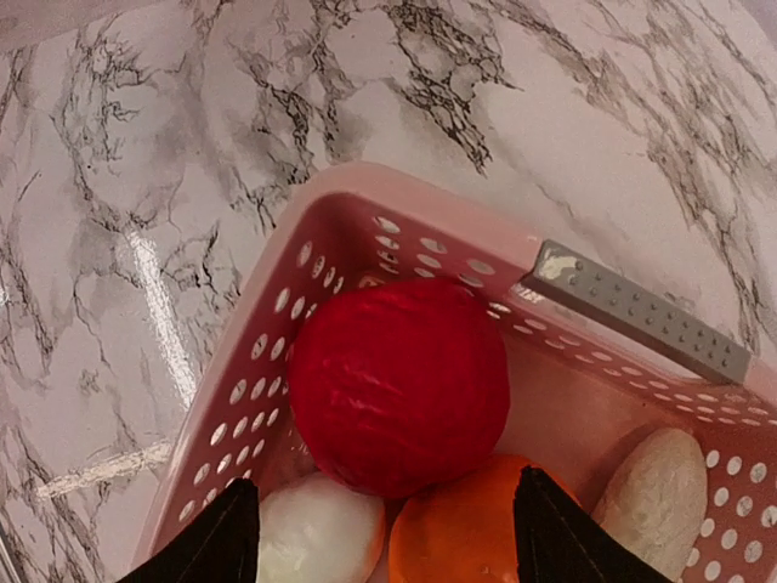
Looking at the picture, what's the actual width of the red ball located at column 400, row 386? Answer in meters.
Around 0.07 m.
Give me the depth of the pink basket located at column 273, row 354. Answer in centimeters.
Around 13 cm.
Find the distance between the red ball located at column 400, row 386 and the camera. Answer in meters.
Around 0.11 m.
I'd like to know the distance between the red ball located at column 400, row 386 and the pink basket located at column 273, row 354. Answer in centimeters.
Around 5 cm.
